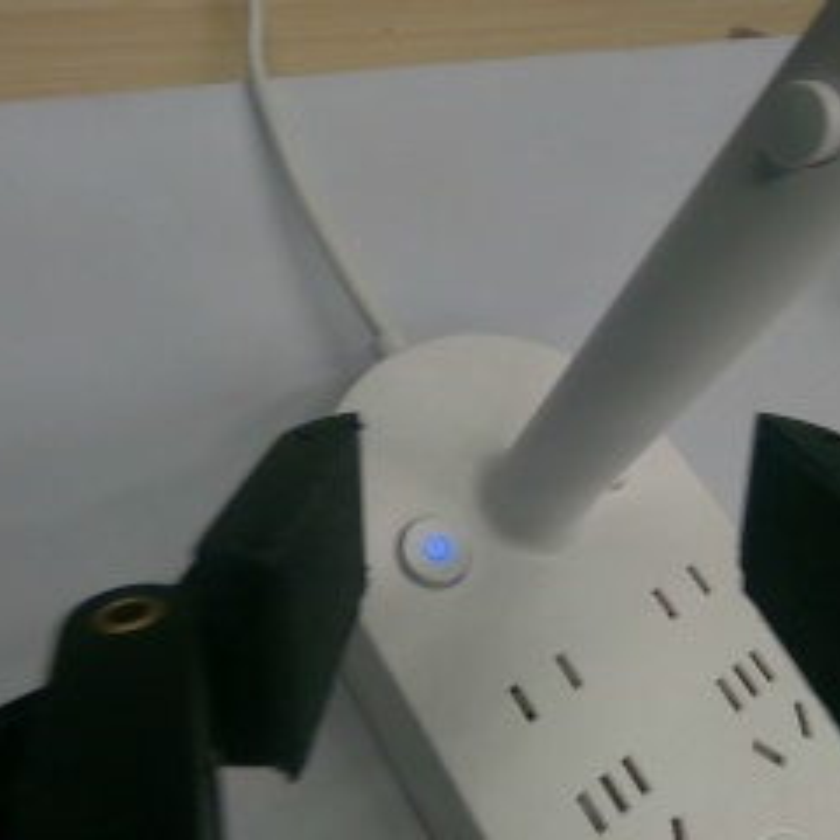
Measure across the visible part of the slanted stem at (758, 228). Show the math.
True size ≈ 2.0 cm
Opposite edges: (704, 174), (808, 278)
Apparent size = √((808 - 704)² + (278 - 174)²) = 147 px
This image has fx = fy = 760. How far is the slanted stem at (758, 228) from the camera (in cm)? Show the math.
Distance = focal length × true size / apparent size = 760 × 2.0 / 147 = 10.3 cm
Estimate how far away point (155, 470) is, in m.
0.186
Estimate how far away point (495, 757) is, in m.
0.147
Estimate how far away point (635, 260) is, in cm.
28.9
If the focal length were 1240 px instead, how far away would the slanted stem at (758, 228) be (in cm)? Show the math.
Distance = focal length × true size / apparent size = 1240 × 2.0 / 147 = 16.9 cm
